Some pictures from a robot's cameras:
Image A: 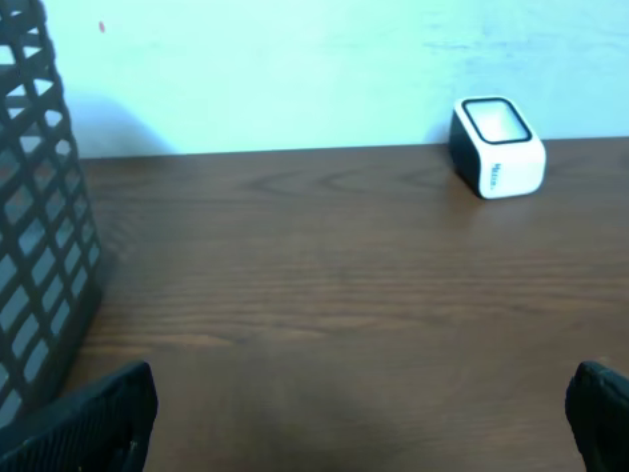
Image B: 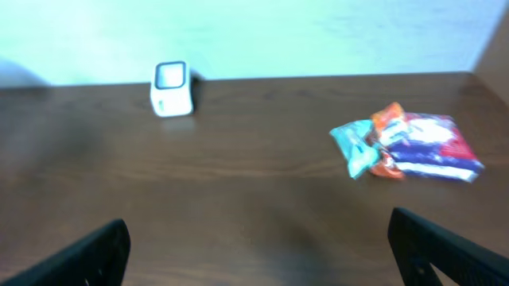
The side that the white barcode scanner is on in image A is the right.
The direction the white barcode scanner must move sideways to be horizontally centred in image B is right.
